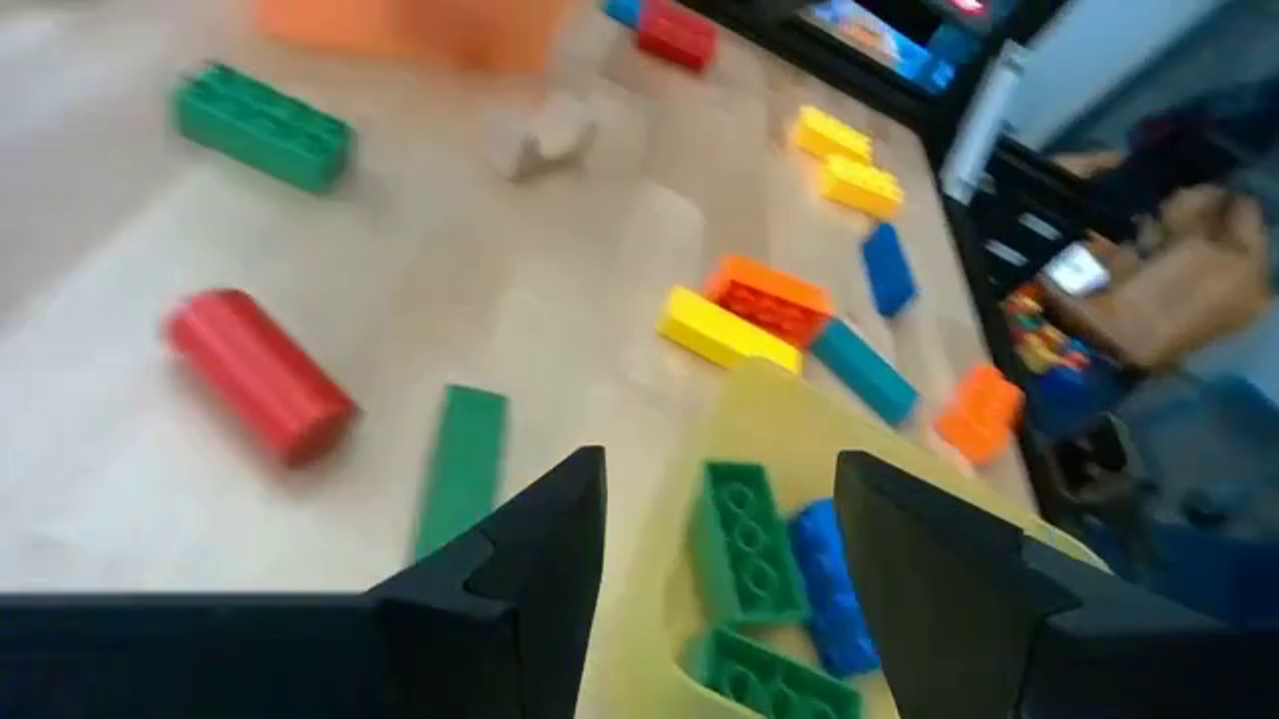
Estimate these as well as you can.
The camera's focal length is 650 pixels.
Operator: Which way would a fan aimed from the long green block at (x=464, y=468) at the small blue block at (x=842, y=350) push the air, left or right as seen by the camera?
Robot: right
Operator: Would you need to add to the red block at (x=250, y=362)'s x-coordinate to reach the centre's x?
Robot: yes
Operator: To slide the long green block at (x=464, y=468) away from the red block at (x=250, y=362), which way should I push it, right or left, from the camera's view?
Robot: right
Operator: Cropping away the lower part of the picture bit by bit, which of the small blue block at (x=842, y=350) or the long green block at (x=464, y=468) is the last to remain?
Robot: the small blue block
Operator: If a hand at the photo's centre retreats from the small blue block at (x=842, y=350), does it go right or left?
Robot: left
